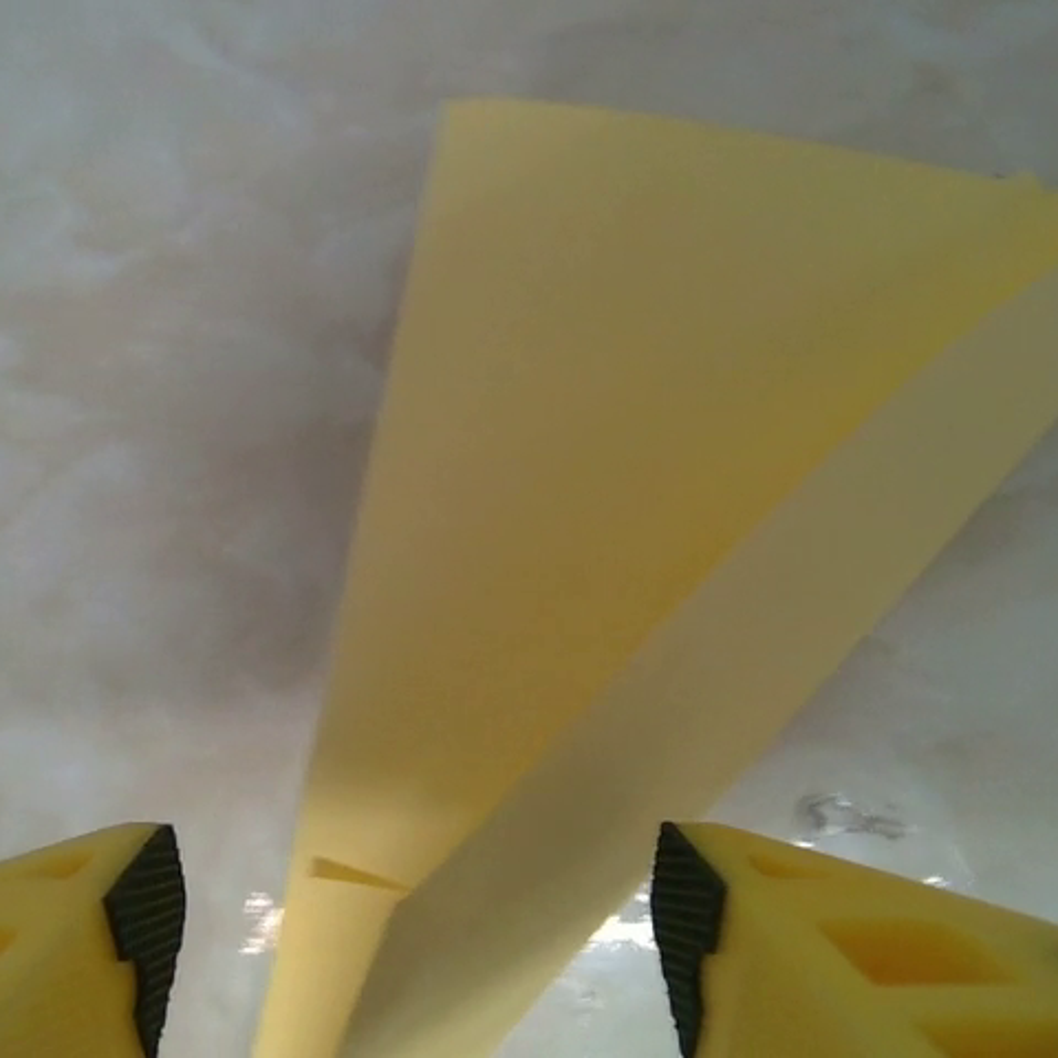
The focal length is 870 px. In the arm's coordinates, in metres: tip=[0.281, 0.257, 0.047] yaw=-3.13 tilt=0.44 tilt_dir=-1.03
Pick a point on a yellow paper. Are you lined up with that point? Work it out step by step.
Yellow paper: at (715, 373)
Going straight down, the gripper lands at: (471, 765)
Offset right in the image ≈ 0.033 m
Offset up in the image ≈ 0.056 m
Image right, in the arm's axes = (cos(yaw), sin(yaw)) = (cos(-3.13), sin(-3.13)) = (-1.000, -0.012)
Image up, in the arm's axes = (-sin(yaw), cos(yaw)) = (0.012, -1.000)
Move = offset right · image right + offset up · image up = 0.033 · (-1.000, -0.012) + 0.056 · (0.012, -1.000) = (-0.032, -0.056) m
Target = tip + move = (0.281, 0.257) + (-0.032, -0.056) = (0.249, 0.201) m
Length of the move = √((-0.032)² + (-0.056)²) = 0.064 m
Lined up (within 0.02 m)? 0.064 ≥ 0.02, so no
